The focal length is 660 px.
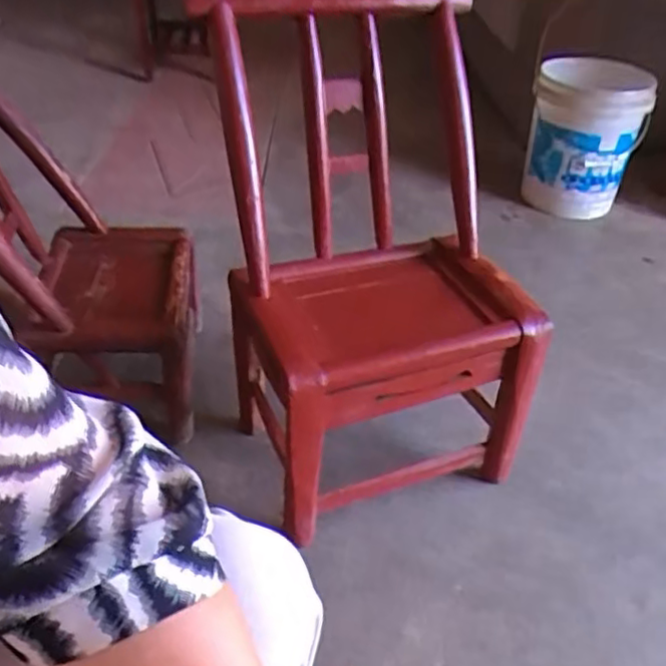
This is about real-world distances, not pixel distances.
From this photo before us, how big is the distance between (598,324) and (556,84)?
0.49 meters

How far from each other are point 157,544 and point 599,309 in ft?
4.29

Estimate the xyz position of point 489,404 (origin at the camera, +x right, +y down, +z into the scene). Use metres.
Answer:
(0.238, 0.109, 0.991)

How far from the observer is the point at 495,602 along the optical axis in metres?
0.86

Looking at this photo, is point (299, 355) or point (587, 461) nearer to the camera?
point (299, 355)

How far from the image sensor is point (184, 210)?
1.55 metres

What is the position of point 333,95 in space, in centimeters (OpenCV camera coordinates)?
(0.1, -30.4, 85.9)

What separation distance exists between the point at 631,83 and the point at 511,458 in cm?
91.6

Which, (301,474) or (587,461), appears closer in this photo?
(301,474)

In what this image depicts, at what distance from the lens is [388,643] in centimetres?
81.1

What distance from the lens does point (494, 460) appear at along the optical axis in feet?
3.28

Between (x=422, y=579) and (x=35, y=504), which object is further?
(x=422, y=579)

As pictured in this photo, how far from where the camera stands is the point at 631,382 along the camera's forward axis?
1.26 m

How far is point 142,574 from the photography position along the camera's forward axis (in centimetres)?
27.6

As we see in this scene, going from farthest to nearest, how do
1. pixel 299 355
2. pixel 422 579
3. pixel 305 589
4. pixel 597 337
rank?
1. pixel 597 337
2. pixel 422 579
3. pixel 299 355
4. pixel 305 589

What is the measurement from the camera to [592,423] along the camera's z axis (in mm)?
1157

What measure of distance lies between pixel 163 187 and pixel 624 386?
112.3 centimetres

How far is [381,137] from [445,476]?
1.670ft

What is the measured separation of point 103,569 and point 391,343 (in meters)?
0.57

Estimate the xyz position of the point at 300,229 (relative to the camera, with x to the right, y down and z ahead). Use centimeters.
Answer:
(-7.3, -23.4, 150.7)

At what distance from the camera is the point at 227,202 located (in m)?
1.48

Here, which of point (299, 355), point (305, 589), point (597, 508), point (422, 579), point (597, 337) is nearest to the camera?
point (305, 589)

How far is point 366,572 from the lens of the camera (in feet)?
2.89
